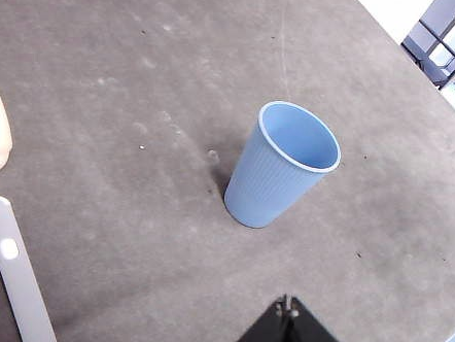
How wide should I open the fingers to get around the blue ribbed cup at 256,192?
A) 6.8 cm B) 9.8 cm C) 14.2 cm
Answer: A) 6.8 cm
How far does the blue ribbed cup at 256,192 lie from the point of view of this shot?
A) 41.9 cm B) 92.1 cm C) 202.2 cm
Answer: A) 41.9 cm
